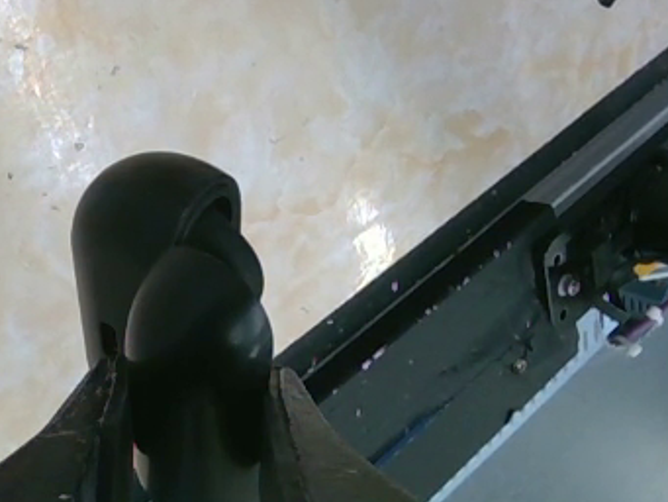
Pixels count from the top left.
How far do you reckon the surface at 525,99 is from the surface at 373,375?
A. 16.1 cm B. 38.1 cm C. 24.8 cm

A. 16.1 cm

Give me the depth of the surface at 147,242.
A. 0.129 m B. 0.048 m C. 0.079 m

A. 0.129 m

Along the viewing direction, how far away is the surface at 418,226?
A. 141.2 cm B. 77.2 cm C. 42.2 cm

C. 42.2 cm

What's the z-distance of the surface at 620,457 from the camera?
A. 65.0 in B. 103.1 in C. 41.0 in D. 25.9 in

D. 25.9 in

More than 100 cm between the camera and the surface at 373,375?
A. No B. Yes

A. No

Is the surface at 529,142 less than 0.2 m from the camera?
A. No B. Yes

A. No

